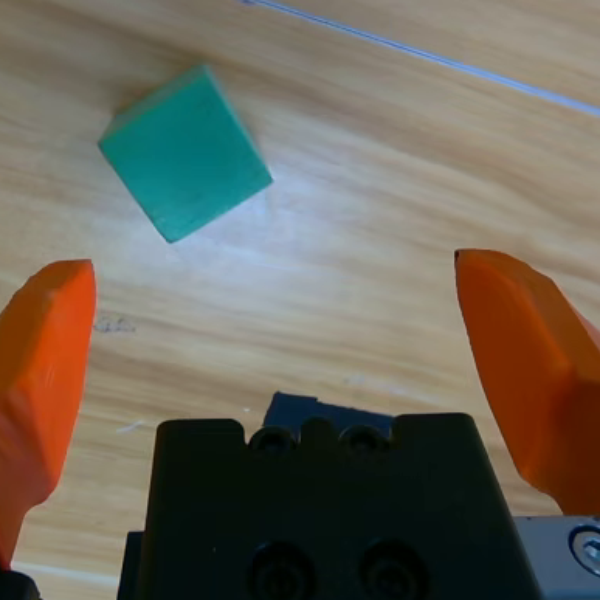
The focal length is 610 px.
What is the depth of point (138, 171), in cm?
18.8
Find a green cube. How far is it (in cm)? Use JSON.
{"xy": [180, 149], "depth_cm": 18.7}
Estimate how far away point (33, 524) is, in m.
0.293
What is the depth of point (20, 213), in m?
0.233
